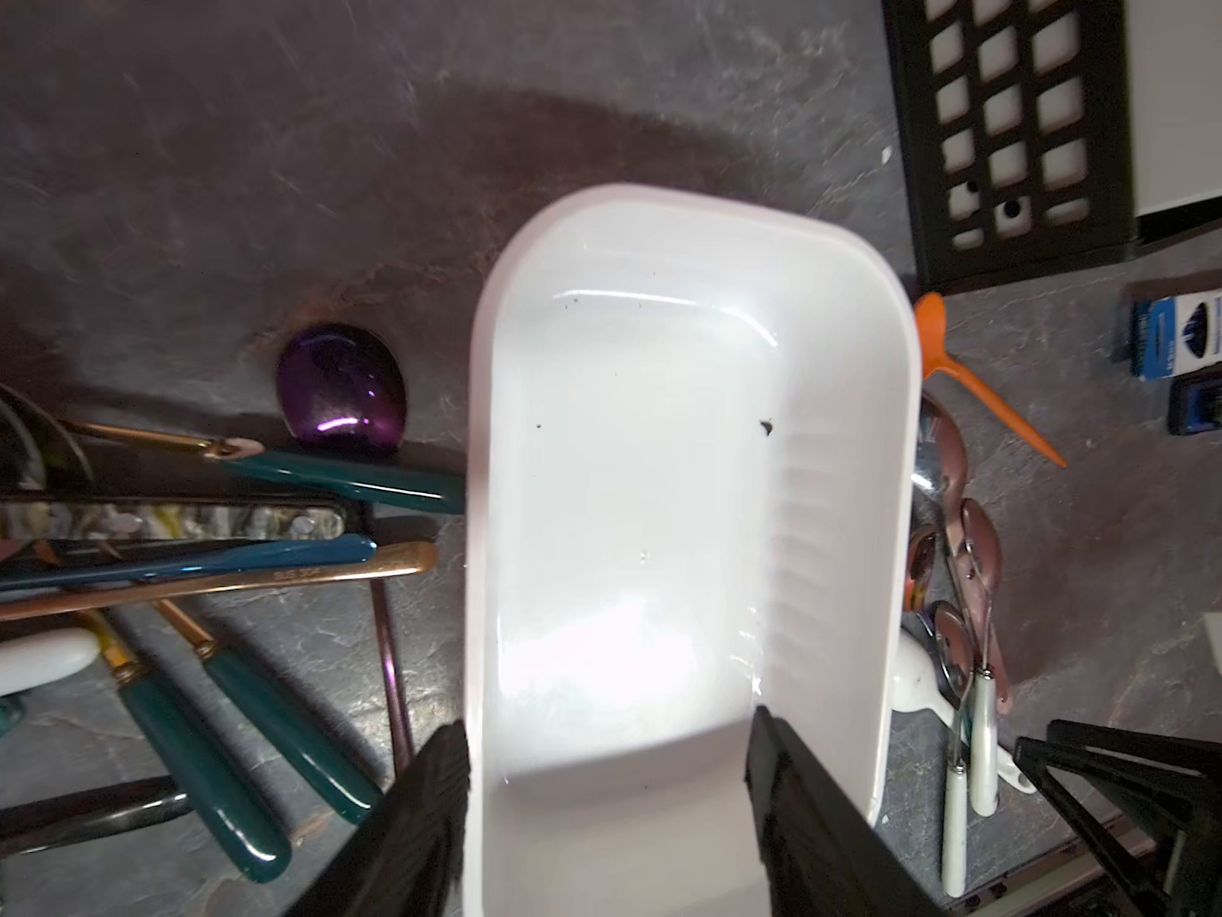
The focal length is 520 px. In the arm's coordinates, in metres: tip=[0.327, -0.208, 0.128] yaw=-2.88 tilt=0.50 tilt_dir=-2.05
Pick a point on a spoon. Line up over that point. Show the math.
Spoon: at (930, 313)
Spot straight below the gripper: (507, 554)
Gap right in the picture ≈ 0.217 m
Gap up in the picture ≈ 0.099 m
Picture right, in the arm's axes = (cos(yaw), sin(yaw)) = (cos(-2.88), sin(-2.88)) = (-0.966, -0.259)
Picture up, in the arm's axes = (-sin(yaw), cos(yaw)) = (0.259, -0.966)
Move = gap right × picture right + gap up × picture up = 0.217 × (-0.966, -0.259) + 0.099 × (0.259, -0.966) = (-0.184, -0.152) m
Goal = tip + move = (0.327, -0.208) + (-0.184, -0.152) = (0.143, -0.360) m
Length of the move = √((-0.184)² + (-0.152)²) = 0.239 m
Lined up to begin with (within 0.02 m)? 0.239 ≥ 0.02, so no
